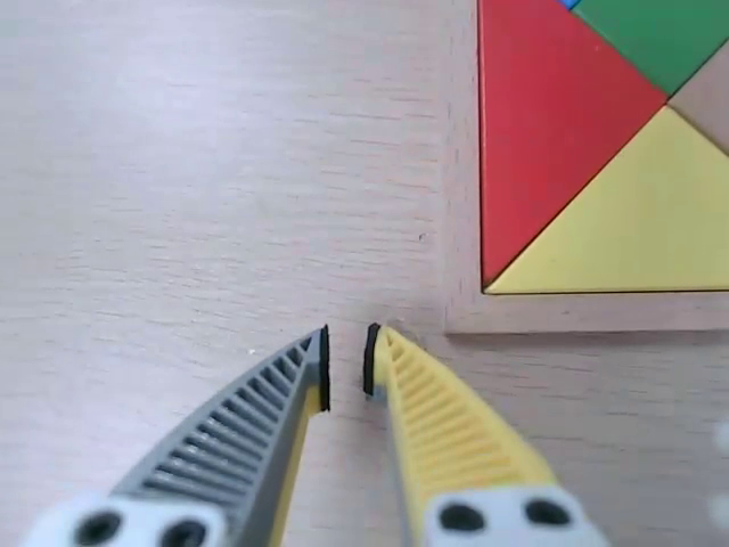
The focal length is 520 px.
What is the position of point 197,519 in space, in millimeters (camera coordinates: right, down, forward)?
(-21, 34, 70)

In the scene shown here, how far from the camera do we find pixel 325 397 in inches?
4.57

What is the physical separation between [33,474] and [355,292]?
0.10m

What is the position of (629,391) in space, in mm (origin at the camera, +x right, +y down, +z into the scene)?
(72, 32, 135)

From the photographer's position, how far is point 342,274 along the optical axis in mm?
140

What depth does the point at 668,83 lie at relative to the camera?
137mm

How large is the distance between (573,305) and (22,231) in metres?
0.15

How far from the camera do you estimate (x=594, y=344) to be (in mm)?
136

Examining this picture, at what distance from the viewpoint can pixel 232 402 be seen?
9.7 cm

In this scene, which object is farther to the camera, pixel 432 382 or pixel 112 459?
pixel 112 459

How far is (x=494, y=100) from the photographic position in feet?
0.45

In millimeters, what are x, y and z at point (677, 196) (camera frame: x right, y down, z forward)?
(84, -18, 134)

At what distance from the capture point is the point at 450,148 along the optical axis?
0.14m

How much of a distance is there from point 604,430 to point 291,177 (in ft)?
0.35

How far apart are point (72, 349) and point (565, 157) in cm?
14.1

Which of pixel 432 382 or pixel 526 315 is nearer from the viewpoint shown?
pixel 432 382

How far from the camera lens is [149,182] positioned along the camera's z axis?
146mm

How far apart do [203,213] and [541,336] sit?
0.10 m

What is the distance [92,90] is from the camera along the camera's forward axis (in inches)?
5.89

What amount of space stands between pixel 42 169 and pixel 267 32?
0.07 metres

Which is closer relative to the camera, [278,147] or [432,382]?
[432,382]
